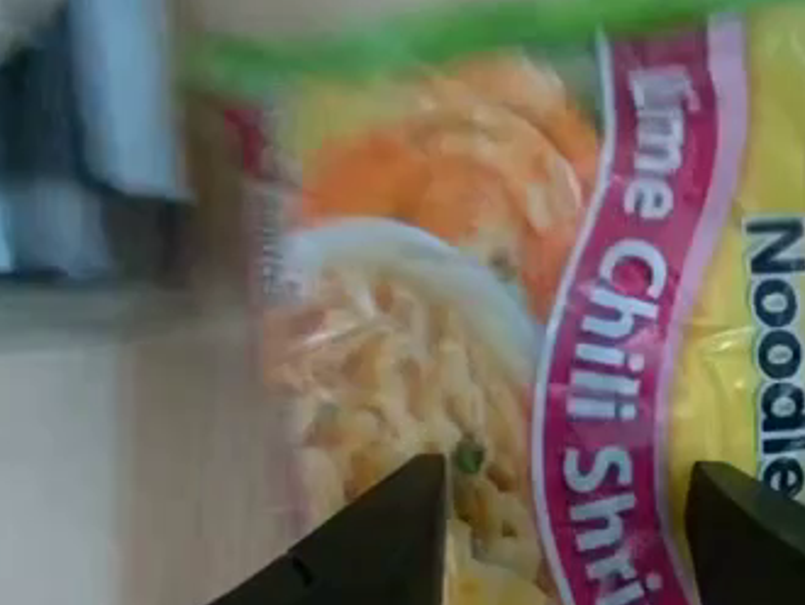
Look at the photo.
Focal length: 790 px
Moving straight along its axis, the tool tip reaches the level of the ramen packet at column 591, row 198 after 0.6 in.
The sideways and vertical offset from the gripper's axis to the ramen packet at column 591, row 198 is 0.1 in right and 1.5 in up.
